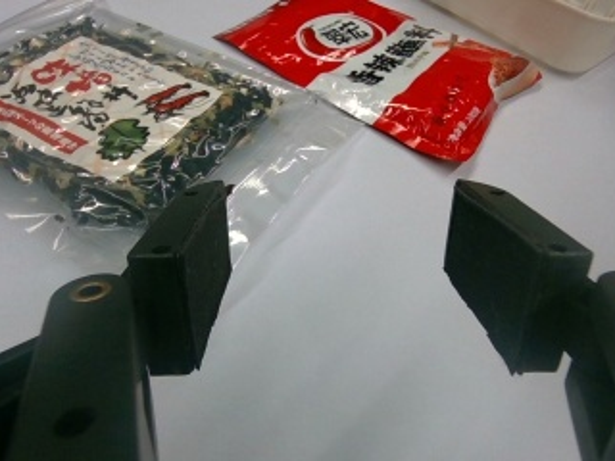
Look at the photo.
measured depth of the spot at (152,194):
21.2 cm
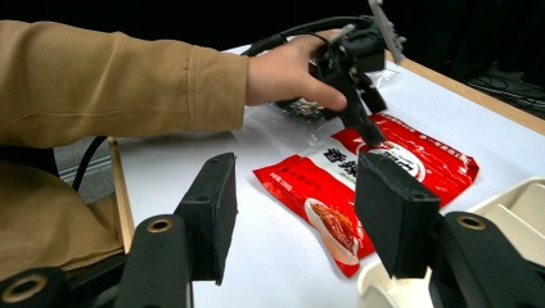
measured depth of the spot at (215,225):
7.2 cm
